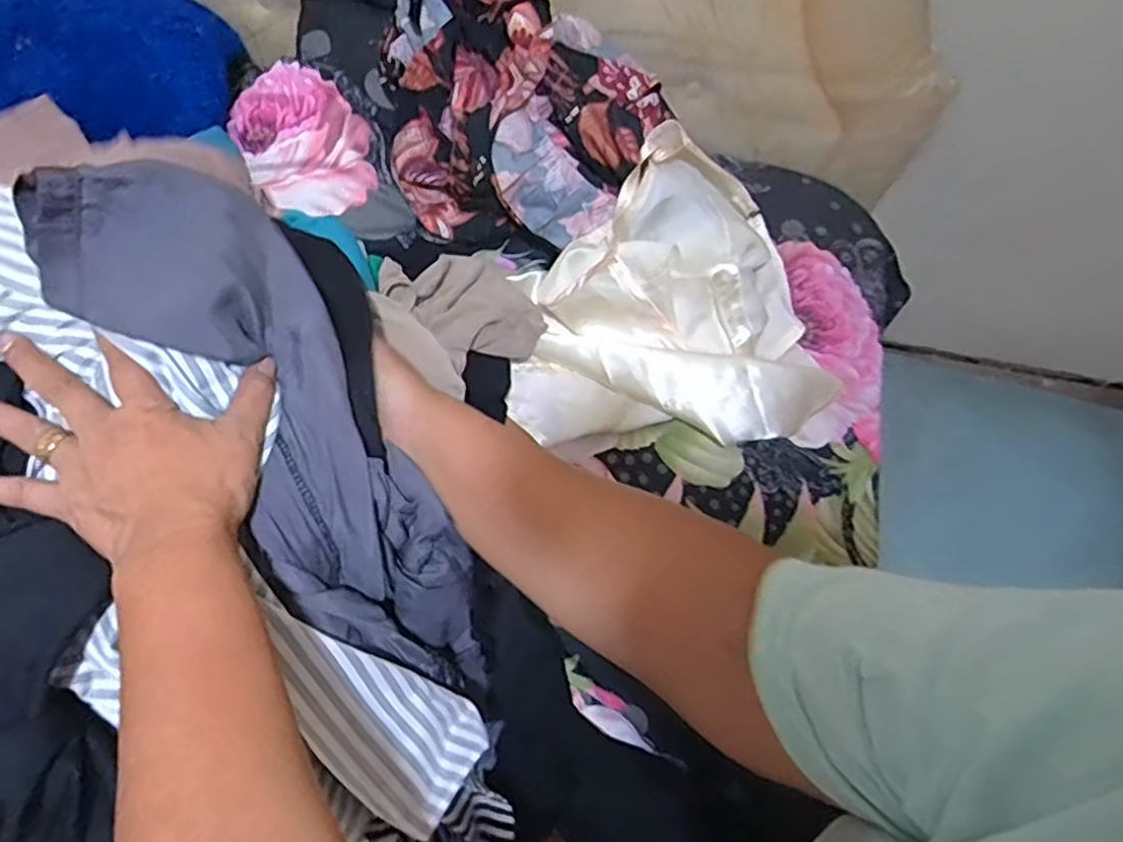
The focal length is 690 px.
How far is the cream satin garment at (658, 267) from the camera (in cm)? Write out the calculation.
Edge pixels: (511, 387), (841, 387)
Actual size ≈ 32.5 cm
Size in the image = 841 - 511 = 330 px
Depth = focal length * actual size / size in the image = 690 * 32.5 / 330 = 68.0 cm
